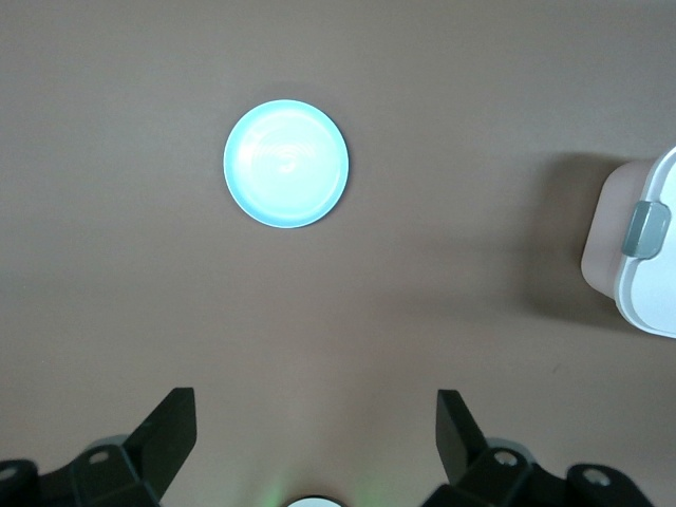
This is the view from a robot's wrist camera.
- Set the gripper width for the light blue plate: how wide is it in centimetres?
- 18.7 cm
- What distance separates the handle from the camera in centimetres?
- 47.0 cm
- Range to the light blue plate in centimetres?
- 61.1 cm
